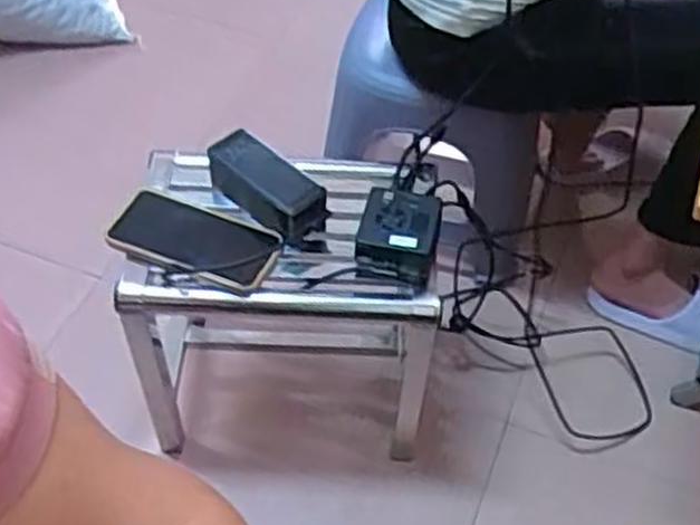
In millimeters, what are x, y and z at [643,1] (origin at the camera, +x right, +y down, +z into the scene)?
(297, -263, 881)

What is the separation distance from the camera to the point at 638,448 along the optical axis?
104.0 centimetres

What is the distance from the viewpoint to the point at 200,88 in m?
1.757

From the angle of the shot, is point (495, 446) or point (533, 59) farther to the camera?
point (495, 446)

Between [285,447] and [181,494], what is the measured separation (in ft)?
2.210

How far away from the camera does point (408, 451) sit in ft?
3.405

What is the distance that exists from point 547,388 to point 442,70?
0.413 m

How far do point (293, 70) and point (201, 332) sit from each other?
0.777 metres

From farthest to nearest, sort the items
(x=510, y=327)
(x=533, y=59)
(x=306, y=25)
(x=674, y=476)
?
(x=306, y=25), (x=510, y=327), (x=674, y=476), (x=533, y=59)

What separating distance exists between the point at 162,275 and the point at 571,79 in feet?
1.422

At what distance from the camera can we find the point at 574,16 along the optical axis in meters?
0.868

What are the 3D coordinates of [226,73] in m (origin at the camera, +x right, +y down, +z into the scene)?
(-0.242, -0.369, 1.719)

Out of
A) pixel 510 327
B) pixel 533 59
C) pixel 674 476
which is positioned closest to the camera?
pixel 533 59

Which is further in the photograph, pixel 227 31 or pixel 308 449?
pixel 227 31

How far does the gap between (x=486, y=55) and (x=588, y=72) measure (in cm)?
10.3

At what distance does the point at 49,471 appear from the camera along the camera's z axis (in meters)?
0.322

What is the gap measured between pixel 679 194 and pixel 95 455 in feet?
2.753

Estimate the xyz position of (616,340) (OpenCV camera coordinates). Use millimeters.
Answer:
(345, 100, 1122)

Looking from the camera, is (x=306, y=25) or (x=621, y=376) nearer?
(x=621, y=376)

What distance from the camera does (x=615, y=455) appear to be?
103.1 centimetres

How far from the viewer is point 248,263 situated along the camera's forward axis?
0.792 metres

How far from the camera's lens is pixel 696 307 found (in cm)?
110.3

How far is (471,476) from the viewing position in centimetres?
101.0
